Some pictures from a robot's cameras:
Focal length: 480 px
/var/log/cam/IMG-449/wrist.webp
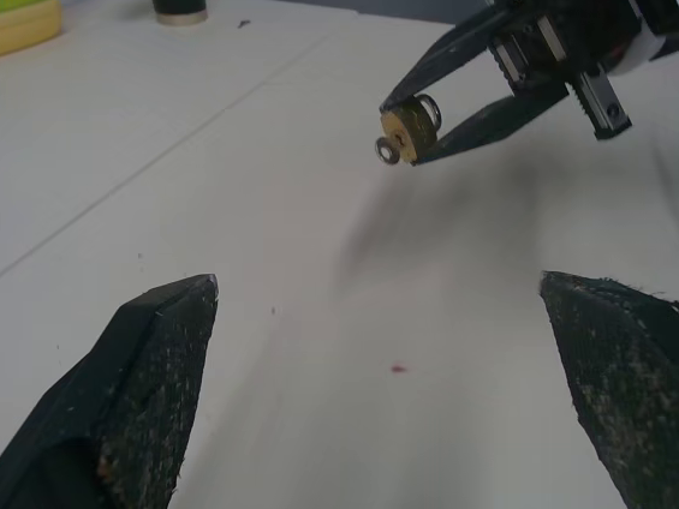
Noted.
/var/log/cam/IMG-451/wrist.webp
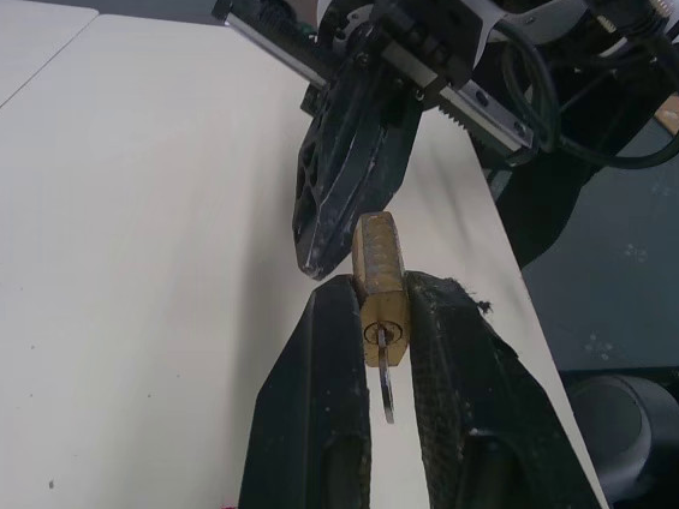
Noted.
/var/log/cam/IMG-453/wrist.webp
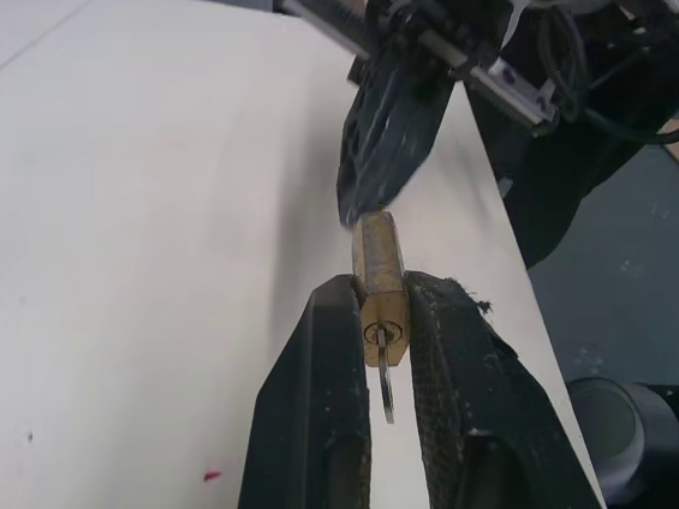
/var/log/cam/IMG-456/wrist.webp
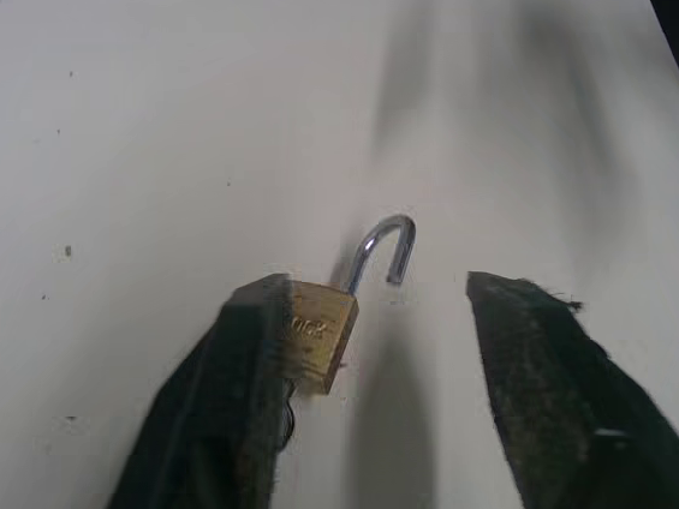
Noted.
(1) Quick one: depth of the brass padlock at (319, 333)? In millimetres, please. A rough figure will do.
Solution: 108
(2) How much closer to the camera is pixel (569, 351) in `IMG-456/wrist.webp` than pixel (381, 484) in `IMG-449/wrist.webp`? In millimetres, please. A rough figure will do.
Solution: 107
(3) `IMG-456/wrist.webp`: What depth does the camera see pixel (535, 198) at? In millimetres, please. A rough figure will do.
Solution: 176
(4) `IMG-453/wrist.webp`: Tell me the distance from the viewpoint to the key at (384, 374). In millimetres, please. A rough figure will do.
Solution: 102
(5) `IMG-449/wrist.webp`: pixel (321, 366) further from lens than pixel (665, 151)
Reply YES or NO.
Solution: NO
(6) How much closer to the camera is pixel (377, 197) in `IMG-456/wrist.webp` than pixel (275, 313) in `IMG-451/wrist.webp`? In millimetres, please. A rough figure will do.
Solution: 99
